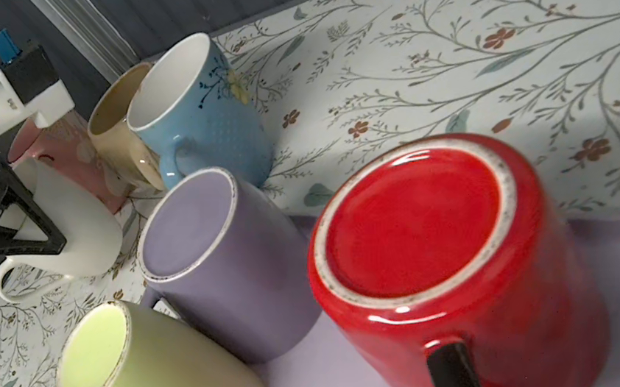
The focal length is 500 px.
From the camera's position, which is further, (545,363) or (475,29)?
(475,29)

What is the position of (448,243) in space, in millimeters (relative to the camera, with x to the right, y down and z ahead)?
(43, 17, 190)

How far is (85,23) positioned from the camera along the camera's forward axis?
2.448 ft

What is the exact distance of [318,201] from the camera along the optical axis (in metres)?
0.368

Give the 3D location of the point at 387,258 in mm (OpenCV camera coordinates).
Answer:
(26, 23, 198)

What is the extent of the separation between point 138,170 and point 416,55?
0.764 ft

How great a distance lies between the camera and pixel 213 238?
10.15 inches

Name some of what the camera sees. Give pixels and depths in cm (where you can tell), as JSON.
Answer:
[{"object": "glossy white ceramic mug", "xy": [80, 228], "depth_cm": 39.3}, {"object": "cream glazed mug", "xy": [115, 129]}, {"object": "speckled blue ceramic mug", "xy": [194, 104], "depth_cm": 34.1}, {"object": "pink patterned mug", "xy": [58, 158]}]

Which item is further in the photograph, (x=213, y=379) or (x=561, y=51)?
(x=561, y=51)

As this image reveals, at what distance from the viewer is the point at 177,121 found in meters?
0.342

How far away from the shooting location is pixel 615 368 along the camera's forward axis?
22.3cm

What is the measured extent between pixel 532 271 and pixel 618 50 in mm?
184

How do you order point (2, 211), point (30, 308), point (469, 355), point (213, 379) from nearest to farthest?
point (469, 355)
point (213, 379)
point (2, 211)
point (30, 308)

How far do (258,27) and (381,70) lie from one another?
0.209m

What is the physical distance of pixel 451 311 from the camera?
0.174 m

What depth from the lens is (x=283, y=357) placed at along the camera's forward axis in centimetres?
29.9

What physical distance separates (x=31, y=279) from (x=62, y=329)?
14.7 centimetres

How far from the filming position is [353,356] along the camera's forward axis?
0.278 meters
